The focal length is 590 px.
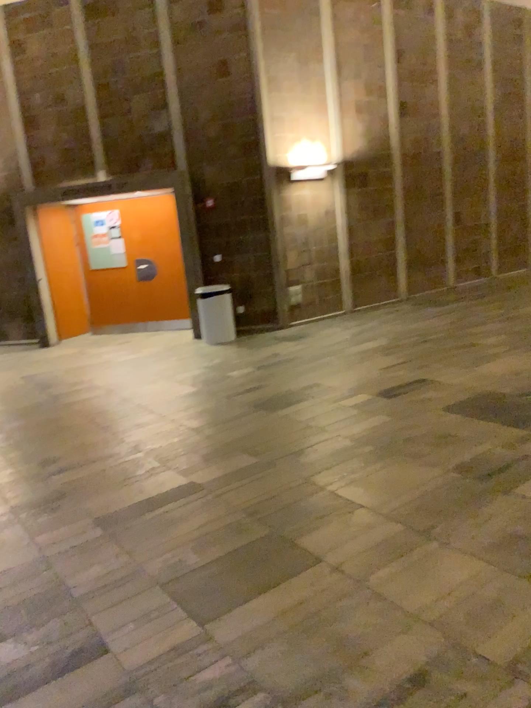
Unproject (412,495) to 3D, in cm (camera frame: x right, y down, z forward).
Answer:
(74, 75, 296)

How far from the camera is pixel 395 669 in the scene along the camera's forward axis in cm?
185

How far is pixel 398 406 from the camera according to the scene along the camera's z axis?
4270 mm

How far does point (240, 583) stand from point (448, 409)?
227 cm

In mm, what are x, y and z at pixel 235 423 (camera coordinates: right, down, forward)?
(-214, 565, 4316)

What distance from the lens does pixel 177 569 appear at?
2.50m

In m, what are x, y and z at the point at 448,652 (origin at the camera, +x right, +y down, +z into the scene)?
(0.59, 0.98, 1.89)

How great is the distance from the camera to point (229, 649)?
2.01 m

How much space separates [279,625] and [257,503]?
961 millimetres

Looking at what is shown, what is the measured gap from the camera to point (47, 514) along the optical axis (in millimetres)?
3170

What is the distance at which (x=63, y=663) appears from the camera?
2.03m

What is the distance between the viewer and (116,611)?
2.27 m

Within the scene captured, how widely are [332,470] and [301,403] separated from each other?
4.06 ft

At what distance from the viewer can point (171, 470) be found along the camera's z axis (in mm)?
3594

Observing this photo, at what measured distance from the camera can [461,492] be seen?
2.92 meters

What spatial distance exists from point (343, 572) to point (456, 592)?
1.44 feet

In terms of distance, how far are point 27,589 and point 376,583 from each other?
1.46 metres
